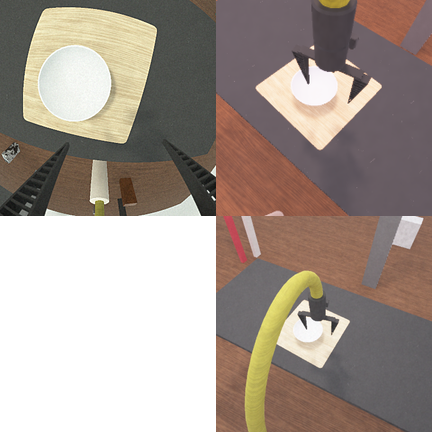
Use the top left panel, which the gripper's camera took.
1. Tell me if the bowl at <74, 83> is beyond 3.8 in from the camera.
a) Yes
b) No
a)
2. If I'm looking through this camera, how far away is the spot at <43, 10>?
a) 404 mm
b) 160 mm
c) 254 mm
b)
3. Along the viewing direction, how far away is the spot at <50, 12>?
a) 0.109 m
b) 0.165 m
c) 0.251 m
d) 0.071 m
b)
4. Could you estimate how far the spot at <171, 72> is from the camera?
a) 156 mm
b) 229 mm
b)
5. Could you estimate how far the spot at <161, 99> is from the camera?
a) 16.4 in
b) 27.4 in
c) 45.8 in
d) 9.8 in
d)
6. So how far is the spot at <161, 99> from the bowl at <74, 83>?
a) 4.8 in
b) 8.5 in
b)
